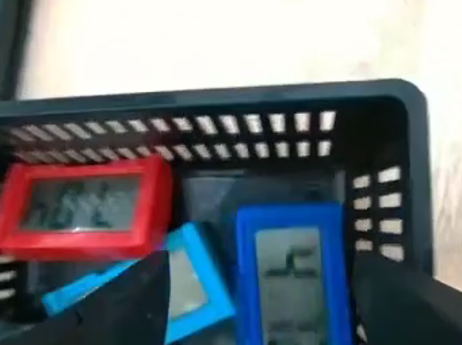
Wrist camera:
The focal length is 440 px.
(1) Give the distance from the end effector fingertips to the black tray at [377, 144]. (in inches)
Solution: It measures 1.8 inches.
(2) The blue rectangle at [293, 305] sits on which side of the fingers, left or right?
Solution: Pretty sure it's right.
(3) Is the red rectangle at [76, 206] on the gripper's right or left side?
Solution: My answer: left.
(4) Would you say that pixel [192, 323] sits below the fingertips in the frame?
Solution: Yes.
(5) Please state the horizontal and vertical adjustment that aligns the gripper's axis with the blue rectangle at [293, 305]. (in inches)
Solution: It's 0.5 inches right and 1.0 inches down in the gripper's frame.
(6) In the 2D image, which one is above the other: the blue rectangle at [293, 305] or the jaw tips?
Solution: In the 2D image, the jaw tips are above the blue rectangle at [293, 305].
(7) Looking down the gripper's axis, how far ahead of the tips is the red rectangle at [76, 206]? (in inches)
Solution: 1.6 inches ahead.
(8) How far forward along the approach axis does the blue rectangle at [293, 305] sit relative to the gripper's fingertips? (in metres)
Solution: Approximately 0.020 metres.
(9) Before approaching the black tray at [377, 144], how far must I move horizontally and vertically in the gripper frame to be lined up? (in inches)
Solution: To line the gripper up with the black tray at [377, 144] in its own frame, it should move 1.3 inches right and 1.0 inches up.
